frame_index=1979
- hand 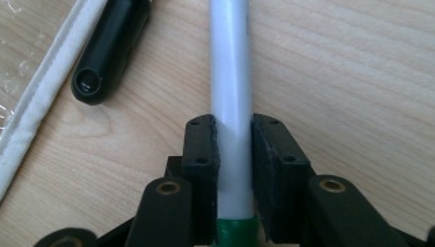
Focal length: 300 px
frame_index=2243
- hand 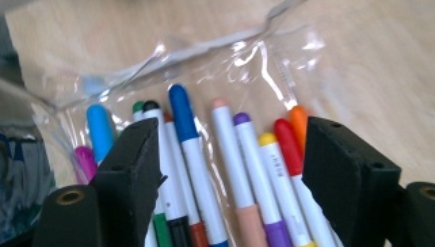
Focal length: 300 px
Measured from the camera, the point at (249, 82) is 26.1 centimeters away.
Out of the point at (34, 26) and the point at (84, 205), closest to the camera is the point at (84, 205).
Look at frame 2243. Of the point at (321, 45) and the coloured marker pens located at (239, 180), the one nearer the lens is the coloured marker pens located at (239, 180).
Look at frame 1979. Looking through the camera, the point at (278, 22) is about 11.9 centimeters away.
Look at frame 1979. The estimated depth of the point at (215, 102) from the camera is 9.1 centimeters.
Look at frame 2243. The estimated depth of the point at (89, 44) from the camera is 25.3 centimeters.
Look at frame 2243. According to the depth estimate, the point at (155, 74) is 25.3 centimeters from the camera.
